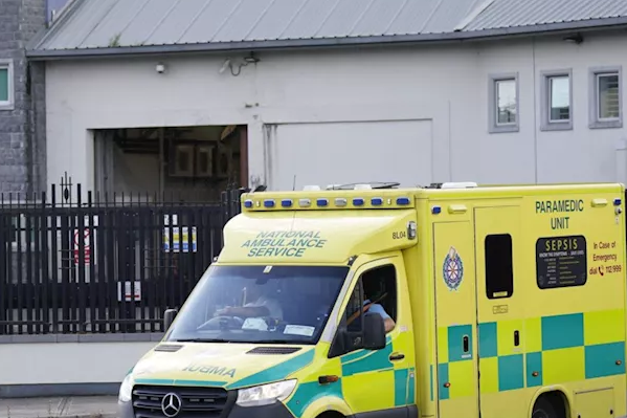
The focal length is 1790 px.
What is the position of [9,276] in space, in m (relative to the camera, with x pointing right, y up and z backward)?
(-3.98, -0.88, -23.36)

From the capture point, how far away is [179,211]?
23.6 meters

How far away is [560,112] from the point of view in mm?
41436

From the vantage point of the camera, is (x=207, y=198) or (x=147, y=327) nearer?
(x=147, y=327)

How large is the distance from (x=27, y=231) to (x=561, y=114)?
66.8 ft

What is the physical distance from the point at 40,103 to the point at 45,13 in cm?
236

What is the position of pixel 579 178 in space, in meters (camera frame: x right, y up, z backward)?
(6.04, 0.70, -41.18)

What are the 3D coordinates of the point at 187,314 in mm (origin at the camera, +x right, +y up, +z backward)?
(-1128, -950, -16085)

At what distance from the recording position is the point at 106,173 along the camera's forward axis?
46418 millimetres

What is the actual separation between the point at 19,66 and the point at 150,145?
4832mm

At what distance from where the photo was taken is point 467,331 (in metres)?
16.3

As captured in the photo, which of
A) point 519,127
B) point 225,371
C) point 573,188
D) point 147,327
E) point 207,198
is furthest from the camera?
point 207,198

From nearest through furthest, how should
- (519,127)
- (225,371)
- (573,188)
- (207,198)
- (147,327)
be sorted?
(225,371) < (573,188) < (147,327) < (519,127) < (207,198)

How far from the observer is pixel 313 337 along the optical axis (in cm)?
1523

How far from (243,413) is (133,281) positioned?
9.23 meters

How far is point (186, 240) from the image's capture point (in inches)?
929

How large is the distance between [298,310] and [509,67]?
1072 inches

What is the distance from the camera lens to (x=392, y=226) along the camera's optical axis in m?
15.9

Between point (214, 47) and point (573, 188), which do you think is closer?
point (573, 188)

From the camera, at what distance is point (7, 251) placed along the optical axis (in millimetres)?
23426

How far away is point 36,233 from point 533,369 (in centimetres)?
876

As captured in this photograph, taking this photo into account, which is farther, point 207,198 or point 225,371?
point 207,198

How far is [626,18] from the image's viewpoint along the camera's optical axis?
39165 mm
